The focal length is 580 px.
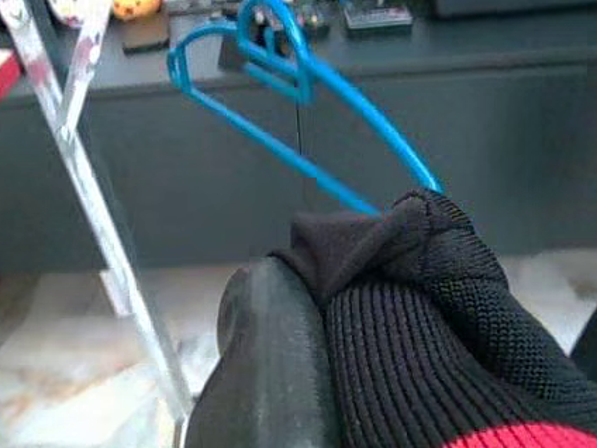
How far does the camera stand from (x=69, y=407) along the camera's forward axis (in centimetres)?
102.2

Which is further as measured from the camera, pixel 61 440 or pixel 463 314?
pixel 61 440

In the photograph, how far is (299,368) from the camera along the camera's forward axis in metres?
0.068

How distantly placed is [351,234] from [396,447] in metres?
0.031

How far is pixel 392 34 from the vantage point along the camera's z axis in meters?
0.846

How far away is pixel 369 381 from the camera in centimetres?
6.5

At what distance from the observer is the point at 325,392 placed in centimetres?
6.6

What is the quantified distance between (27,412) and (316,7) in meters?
0.889

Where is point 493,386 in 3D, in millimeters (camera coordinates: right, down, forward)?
(21, 18, 62)

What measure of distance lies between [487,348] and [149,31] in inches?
38.64

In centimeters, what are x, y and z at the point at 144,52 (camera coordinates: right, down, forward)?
(-24.2, -26.6, 88.2)

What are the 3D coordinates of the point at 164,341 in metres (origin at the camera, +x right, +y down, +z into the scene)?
(-0.147, 0.128, 0.606)

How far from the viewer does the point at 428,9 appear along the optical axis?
90.6 centimetres

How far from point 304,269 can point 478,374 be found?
0.031 metres

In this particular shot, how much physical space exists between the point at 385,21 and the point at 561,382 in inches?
33.22

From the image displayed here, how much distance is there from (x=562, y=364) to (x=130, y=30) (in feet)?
3.287

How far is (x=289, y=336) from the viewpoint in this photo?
7.2cm

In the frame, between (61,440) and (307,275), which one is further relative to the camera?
(61,440)

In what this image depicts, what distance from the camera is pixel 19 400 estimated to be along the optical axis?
1039 millimetres

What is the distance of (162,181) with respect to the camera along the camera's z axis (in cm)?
86.4
